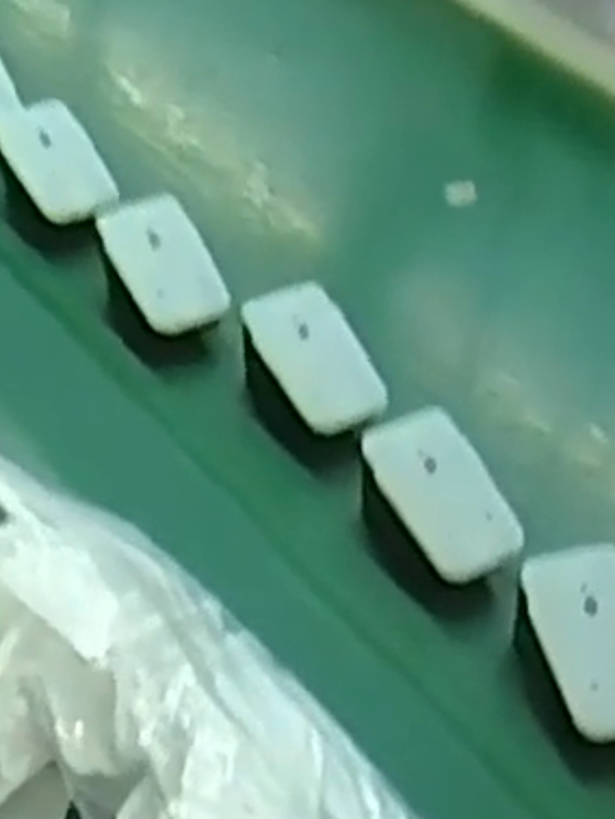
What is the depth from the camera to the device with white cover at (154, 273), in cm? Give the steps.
Edges: (129, 202), (199, 329)
Actual size parallel to the image plane ≈ 6.9 cm
Apparent size = √((199 - 129)² + (329 - 202)²) = 145 px
Focal length ≈ 1420 px
Depth = focal length × actual size / apparent size = 1420 × 6.9 / 145 = 67.6 cm
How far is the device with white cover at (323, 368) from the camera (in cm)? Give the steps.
Edges: (272, 290), (356, 428)
Actual size parallel to the image plane ≈ 7.2 cm
Apparent size = √((356 - 272)² + (428 - 290)²) = 162 px
Depth = focal length × actual size / apparent size = 1420 × 7.2 / 162 = 63.1 cm
